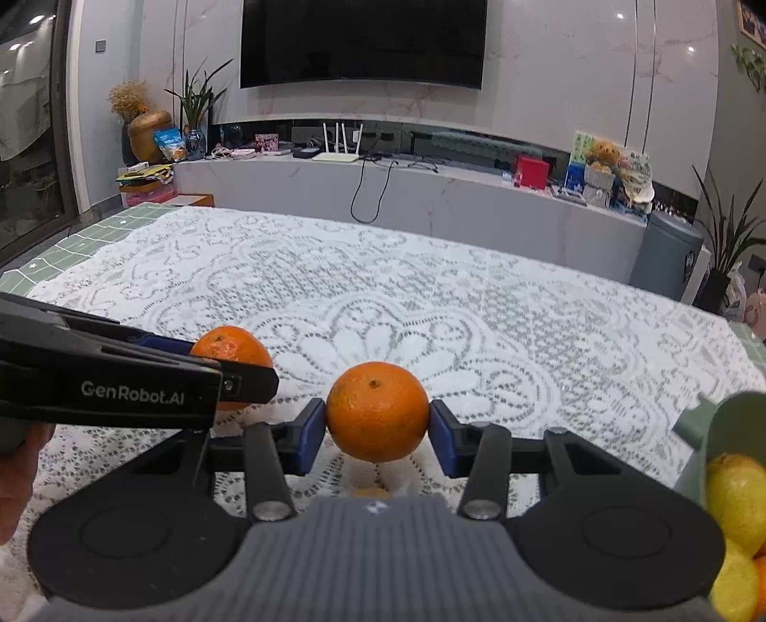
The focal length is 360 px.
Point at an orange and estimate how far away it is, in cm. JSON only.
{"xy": [376, 405], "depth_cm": 12.9}
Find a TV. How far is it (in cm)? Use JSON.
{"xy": [432, 42], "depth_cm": 117.9}
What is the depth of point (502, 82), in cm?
126.0
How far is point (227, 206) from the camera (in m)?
1.755
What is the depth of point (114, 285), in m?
0.321
